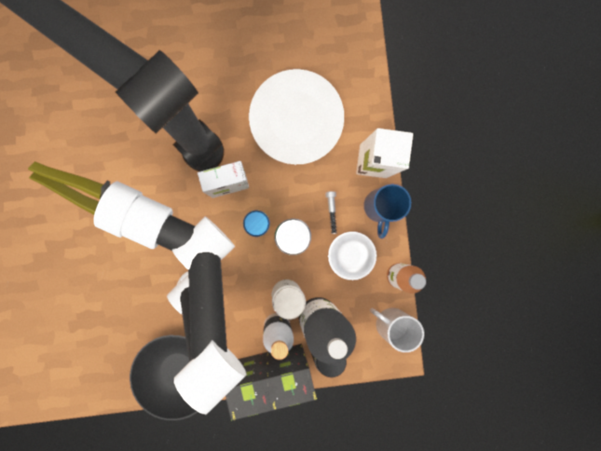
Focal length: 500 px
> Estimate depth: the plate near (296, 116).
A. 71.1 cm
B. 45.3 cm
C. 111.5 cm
C
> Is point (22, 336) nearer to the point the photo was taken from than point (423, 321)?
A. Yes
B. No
A
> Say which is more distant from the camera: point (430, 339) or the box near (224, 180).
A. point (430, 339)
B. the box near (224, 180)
A
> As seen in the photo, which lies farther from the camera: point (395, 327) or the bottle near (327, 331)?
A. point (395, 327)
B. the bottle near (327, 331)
A
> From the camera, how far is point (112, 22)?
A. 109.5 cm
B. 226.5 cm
A
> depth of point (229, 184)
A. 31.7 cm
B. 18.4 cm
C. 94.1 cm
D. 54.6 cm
C
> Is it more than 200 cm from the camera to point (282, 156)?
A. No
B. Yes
A
